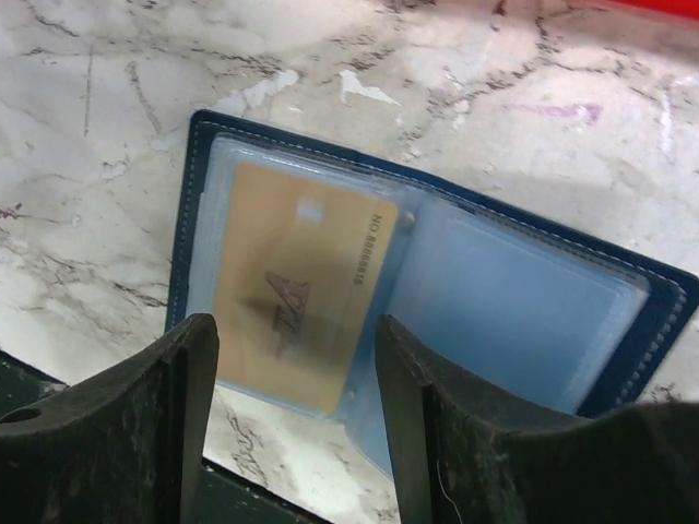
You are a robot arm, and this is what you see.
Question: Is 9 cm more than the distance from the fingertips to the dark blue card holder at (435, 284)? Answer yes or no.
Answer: yes

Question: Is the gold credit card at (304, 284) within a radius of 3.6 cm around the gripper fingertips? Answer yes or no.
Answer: yes

